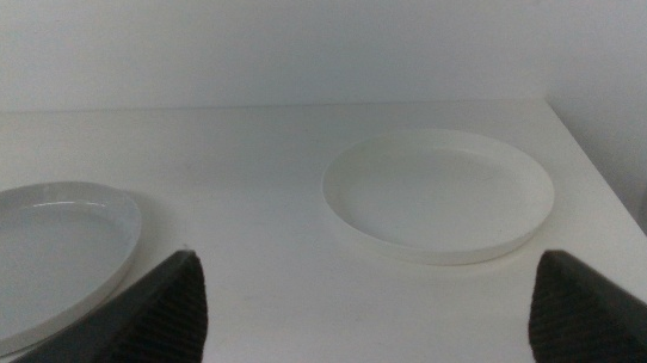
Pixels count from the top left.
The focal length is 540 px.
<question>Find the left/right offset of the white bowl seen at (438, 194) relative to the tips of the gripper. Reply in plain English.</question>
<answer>Taken left-right from the claw, the white bowl is located 7.6 cm right.</answer>
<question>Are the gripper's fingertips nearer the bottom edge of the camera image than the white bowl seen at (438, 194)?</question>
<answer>Yes.</answer>
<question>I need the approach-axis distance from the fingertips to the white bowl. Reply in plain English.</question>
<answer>Moving straight along its axis, the tool tip reaches the level of the white bowl after 32.0 cm.</answer>
